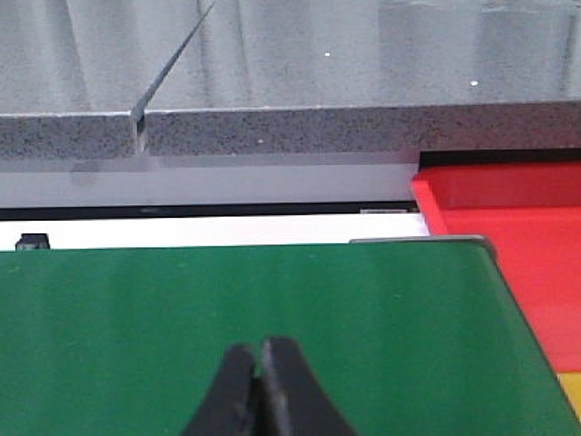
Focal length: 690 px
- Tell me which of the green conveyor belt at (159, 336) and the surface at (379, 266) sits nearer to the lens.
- the green conveyor belt at (159, 336)
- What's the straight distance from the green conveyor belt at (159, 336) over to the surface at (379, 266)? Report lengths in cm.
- 12 centimetres
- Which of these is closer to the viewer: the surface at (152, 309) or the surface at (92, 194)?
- the surface at (152, 309)
